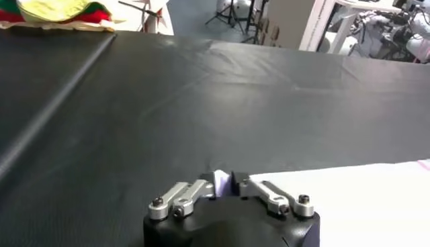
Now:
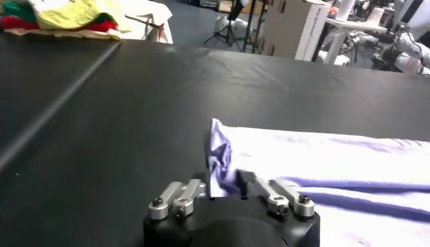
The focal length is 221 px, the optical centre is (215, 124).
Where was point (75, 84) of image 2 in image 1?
[65, 88]
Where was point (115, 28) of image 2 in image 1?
[109, 18]
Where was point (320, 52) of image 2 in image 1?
[328, 33]
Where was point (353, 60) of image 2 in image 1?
[361, 40]
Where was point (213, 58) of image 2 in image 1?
[216, 52]
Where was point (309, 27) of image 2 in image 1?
[317, 9]
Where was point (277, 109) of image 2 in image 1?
[284, 112]
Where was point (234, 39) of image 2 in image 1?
[237, 19]
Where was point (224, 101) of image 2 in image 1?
[227, 104]
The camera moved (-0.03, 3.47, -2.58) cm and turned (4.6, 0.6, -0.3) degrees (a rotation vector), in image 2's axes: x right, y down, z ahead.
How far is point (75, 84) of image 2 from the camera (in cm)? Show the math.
Same point in image 1: (65, 88)
Lens distortion: small
Without the rotation = (65, 88) rotated by (-4.6, -0.6, 0.3) degrees = (63, 105)
Disparity in y = 105 - 84 = 21 px
Pixels from centre = 105 - 124 = -19 px
Depth = (focal length * move down - pixels from centre * move ahead) / disparity = (221 * 3.47 - (-19) * (-2.58)) / 21 = (766.87 - 49.02) / 21 = 717.85 / 21 = 34.2 cm
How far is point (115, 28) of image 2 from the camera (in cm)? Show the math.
Same point in image 1: (109, 18)
Lens distortion: small
Without the rotation = (109, 18) rotated by (-4.6, -0.6, 0.3) degrees = (110, 38)
Disparity in y = 38 - 28 = 10 px
Pixels from centre = 38 - 124 = -86 px
Depth = (focal length * move down - pixels from centre * move ahead) / disparity = (221 * 3.47 - (-86) * (-2.58)) / 10 = (766.87 - 221.88) / 10 = 544.99 / 10 = 54.5 cm
